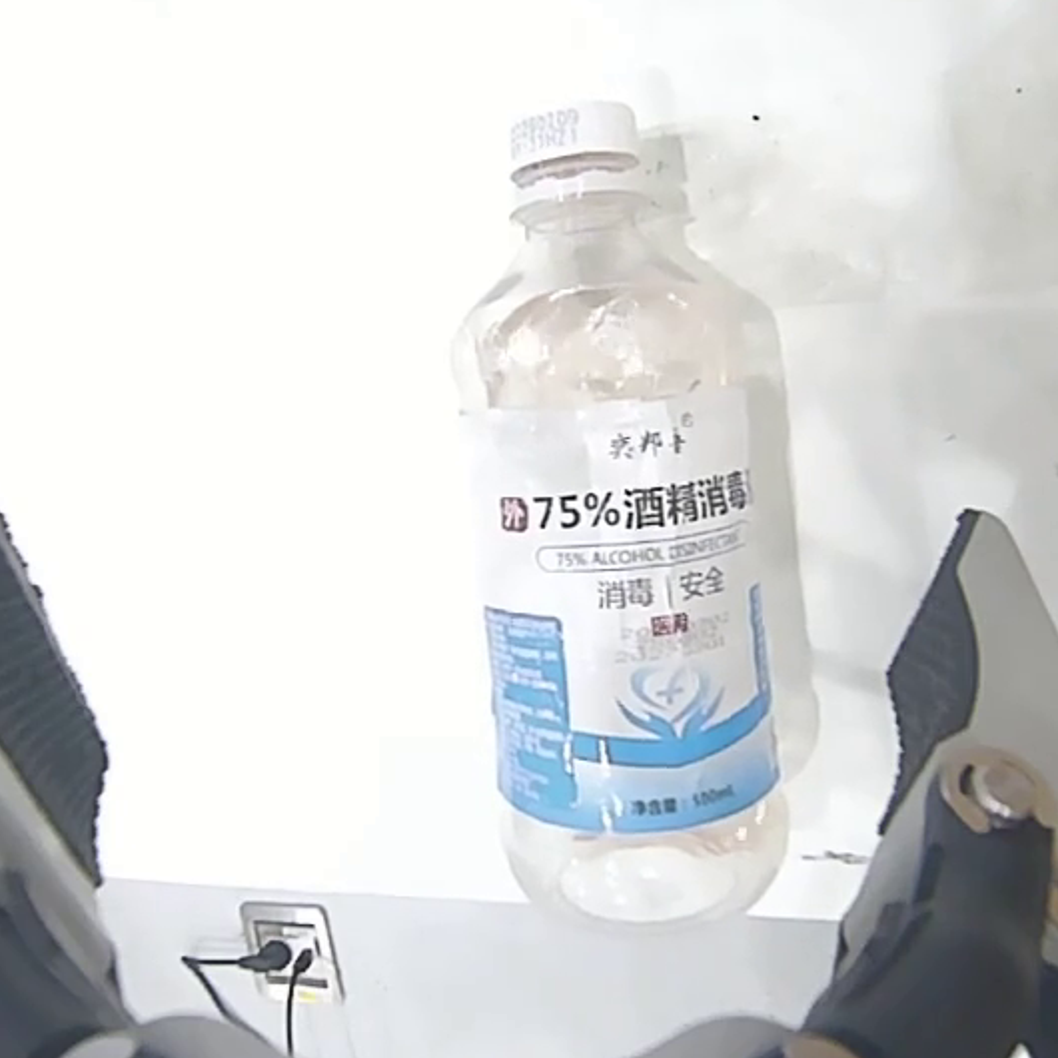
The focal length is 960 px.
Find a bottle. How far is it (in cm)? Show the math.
Position in the image: (617, 374)
Edge pixels: (591, 102), (674, 920)
Size in the image = sqrt((674 - 591)**2 + (920 - 102)**2) = 822 px
Real size ~ 17.4 cm
Distance from the camera = focal length * real size / size in the image = 960 * 17.4 / 822 = 20.3 cm
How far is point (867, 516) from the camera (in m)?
0.231
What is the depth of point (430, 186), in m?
0.260
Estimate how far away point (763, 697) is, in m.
0.204
